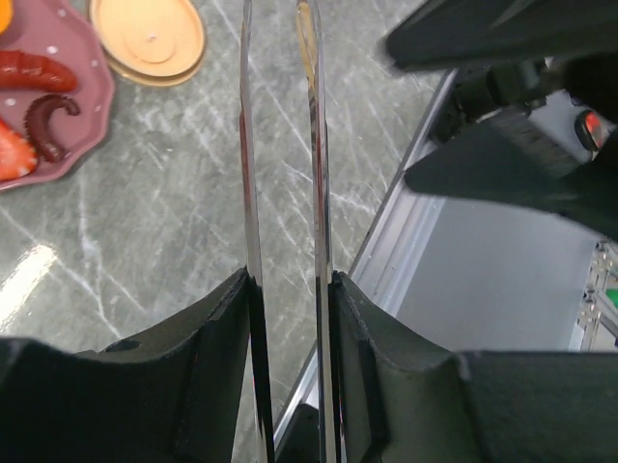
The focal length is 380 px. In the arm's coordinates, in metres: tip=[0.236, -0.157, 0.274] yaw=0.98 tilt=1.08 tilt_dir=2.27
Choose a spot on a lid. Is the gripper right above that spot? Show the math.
Lid: at (150, 39)
Spot straight below the gripper: (181, 278)
Offset right in the image ≈ -0.047 m
Offset up in the image ≈ 0.236 m
Image right, in the arm's axes = (cos(yaw), sin(yaw)) = (cos(0.98), sin(0.98)) = (0.557, 0.830)
Image up, in the arm's axes = (-sin(yaw), cos(yaw)) = (-0.830, 0.557)
Move = offset right × image right + offset up × image up = -0.047 × (0.557, 0.830) + 0.236 × (-0.830, 0.557) = (-0.222, 0.092) m
Goal = tip + move = (0.236, -0.157) + (-0.222, 0.092) = (0.014, -0.065) m
Distance to move = √((-0.222)² + 0.092²) = 0.240 m
Lined up (within 0.02 m)? 0.240 ≥ 0.02, so no
